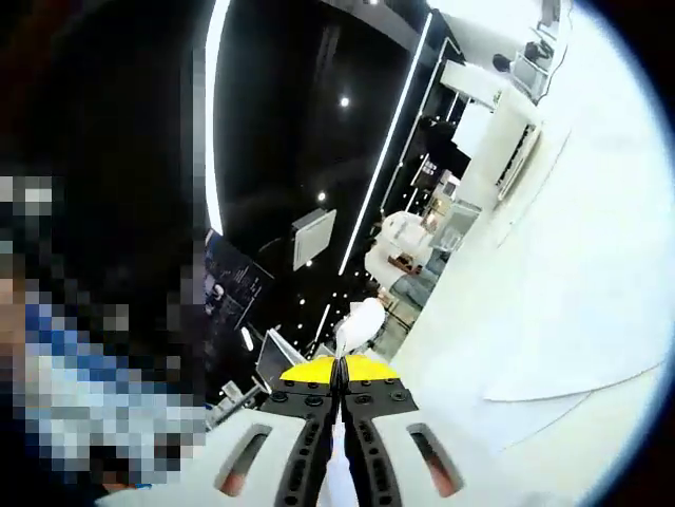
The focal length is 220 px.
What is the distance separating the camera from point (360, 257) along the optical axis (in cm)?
565.9

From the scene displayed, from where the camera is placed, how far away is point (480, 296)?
31.8 centimetres

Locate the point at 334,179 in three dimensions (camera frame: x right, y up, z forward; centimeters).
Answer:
(-6.5, 132.8, 363.0)

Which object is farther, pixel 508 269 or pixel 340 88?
pixel 340 88

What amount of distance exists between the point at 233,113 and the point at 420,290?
2859 mm

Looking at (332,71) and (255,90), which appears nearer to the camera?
(255,90)

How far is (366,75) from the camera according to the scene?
97.06 inches

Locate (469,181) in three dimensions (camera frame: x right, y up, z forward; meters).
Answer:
(0.401, 0.232, 0.565)

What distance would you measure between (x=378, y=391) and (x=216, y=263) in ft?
2.958

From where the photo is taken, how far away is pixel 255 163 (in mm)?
2286

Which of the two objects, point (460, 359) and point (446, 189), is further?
point (446, 189)

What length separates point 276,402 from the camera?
65 millimetres

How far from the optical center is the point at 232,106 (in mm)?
1578

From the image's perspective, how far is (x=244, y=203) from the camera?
2.515 m

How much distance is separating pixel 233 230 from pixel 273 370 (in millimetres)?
2293

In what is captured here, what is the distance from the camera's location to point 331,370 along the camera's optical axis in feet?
0.306

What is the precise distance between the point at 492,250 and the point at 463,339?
0.785 ft
